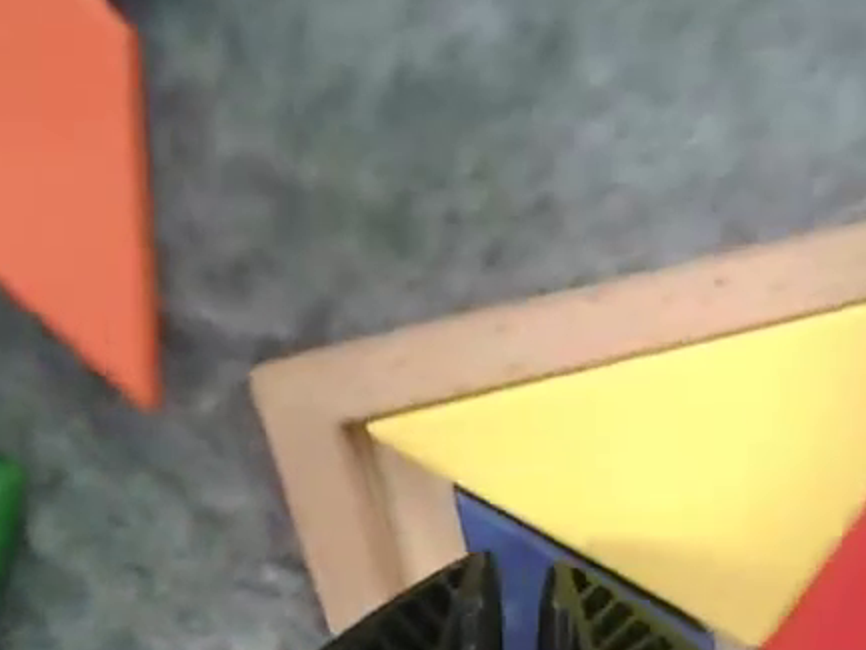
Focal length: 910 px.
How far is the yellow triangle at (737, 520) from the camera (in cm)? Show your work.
True size ≈ 5.0 cm
Opposite edges: (696, 347), (765, 637)
Size in the image = √((765 - 696)² + (637 - 347)²) = 298 px
Depth = focal length × true size / size in the image = 910 × 5.0 / 298 = 15.3 cm
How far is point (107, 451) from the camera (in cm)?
14.0
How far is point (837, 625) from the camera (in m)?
0.15
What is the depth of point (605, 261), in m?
0.14
